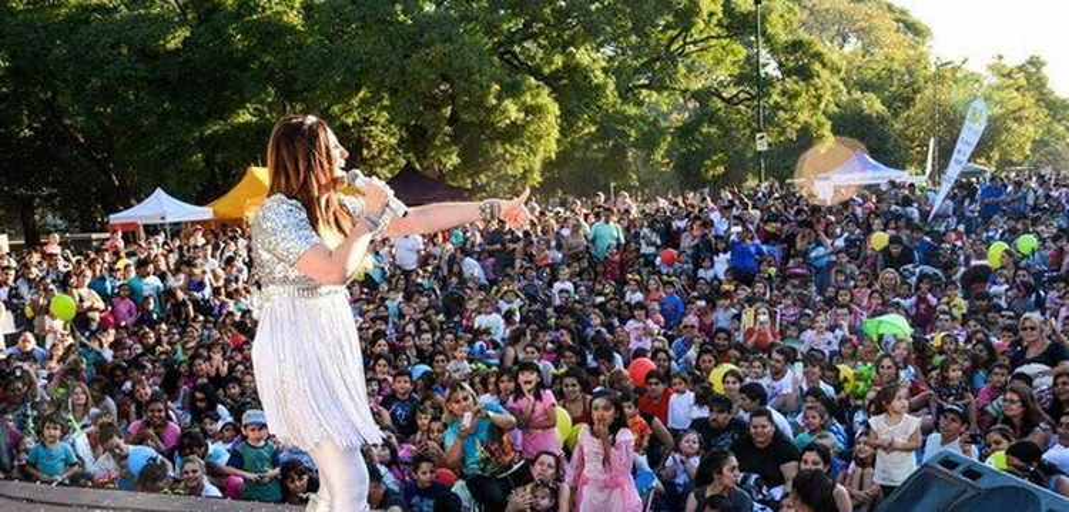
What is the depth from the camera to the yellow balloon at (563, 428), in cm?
695.3
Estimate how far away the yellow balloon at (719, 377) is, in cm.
785.2
